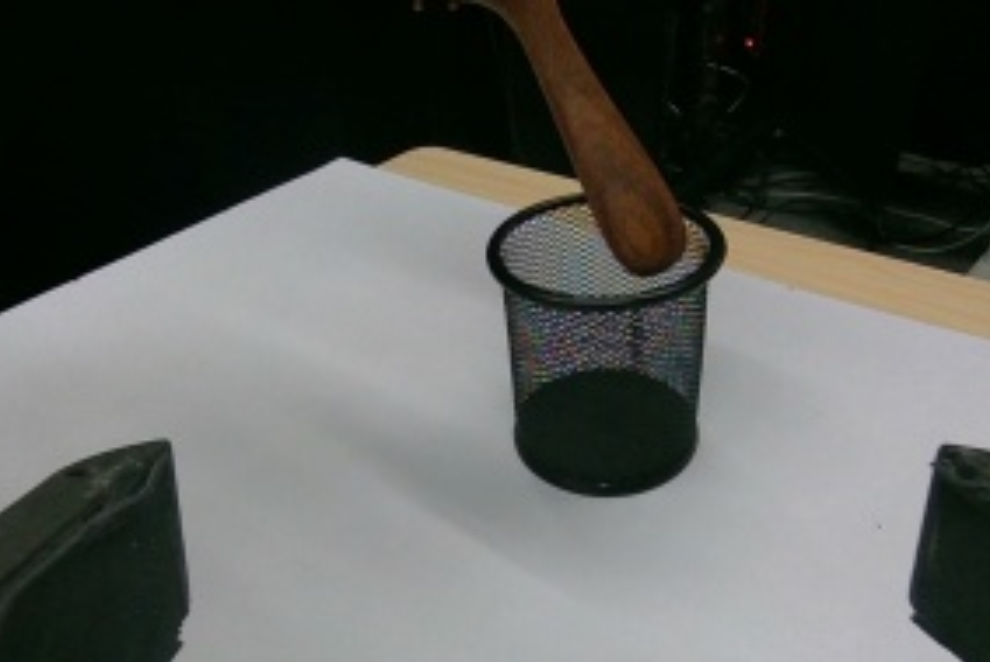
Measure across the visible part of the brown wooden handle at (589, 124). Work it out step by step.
Physical span ≈ 2.1 cm
Edge pixels: (563, 139), (618, 109)
Span in pixels = √((618 - 563)² + (139 - 109)²) = 63 px
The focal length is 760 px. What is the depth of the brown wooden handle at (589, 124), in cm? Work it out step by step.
Distance from the camera = focal length · physical span / span in pixels = 760 · 2.1 / 63 = 25.3 cm
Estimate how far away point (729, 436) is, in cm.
34.2
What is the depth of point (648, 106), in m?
1.552
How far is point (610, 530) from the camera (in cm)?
30.8
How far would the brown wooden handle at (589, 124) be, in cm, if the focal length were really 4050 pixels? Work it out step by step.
Distance from the camera = focal length · physical span / span in pixels = 4050 · 2.1 / 63 = 135.0 cm
